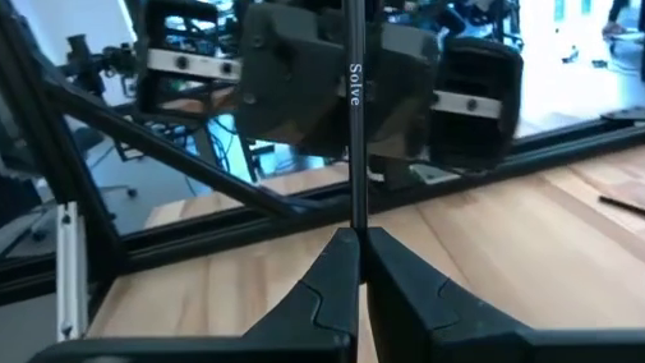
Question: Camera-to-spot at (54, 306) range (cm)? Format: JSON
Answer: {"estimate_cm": 47.2}

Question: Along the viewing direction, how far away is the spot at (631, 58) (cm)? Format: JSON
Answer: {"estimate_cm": 325.7}

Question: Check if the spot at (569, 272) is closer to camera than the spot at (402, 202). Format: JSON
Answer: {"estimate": true}

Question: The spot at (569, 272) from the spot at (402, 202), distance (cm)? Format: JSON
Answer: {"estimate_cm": 20.2}

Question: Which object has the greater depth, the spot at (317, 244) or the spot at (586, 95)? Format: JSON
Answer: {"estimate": "spot at (586, 95)"}

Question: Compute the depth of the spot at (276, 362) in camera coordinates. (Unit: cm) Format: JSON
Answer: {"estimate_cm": 3.4}

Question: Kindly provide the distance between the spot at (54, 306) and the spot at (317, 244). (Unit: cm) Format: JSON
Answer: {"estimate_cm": 30.5}

